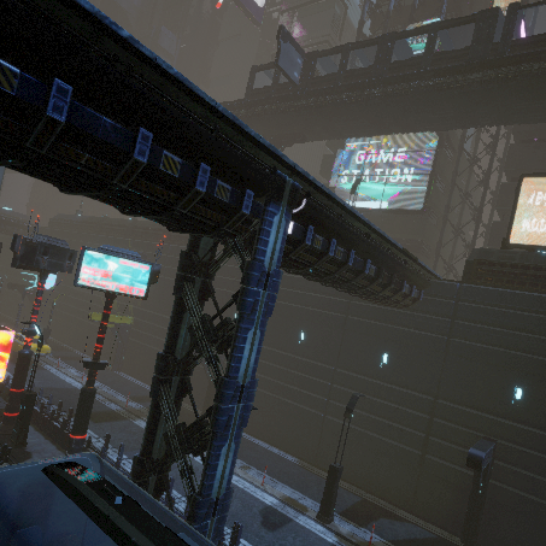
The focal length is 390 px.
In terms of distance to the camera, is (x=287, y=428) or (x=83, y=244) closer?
(x=287, y=428)

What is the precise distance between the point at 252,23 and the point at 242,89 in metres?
9.90

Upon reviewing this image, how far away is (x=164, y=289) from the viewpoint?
33994mm

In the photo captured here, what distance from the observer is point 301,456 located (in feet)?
73.7

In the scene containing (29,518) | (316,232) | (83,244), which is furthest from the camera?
(83,244)

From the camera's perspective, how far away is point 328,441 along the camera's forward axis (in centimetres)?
2157

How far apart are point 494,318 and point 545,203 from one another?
47.4 feet

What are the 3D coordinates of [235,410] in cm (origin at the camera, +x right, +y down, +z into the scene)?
(-93, 354, 970)

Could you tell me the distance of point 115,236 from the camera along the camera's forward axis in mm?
41003

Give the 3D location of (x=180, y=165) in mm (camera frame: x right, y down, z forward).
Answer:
(-1736, -2012, 7840)

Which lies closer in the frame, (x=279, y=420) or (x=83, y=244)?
(x=279, y=420)

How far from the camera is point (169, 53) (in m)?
67.9

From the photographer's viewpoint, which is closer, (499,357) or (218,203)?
(218,203)

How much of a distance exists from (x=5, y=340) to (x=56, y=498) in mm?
30426

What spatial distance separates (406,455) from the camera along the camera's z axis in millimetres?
18489

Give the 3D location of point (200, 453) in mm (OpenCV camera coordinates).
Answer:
(-2019, 5155, 10728)

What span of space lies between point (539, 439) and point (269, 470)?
13.2m

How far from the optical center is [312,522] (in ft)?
51.1

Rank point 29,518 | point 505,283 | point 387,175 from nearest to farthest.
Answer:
point 29,518
point 505,283
point 387,175

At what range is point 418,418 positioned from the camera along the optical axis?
18.5 meters

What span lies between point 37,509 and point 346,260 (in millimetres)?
10313

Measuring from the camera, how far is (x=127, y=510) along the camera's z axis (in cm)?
589

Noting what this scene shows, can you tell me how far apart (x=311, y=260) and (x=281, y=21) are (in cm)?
5381
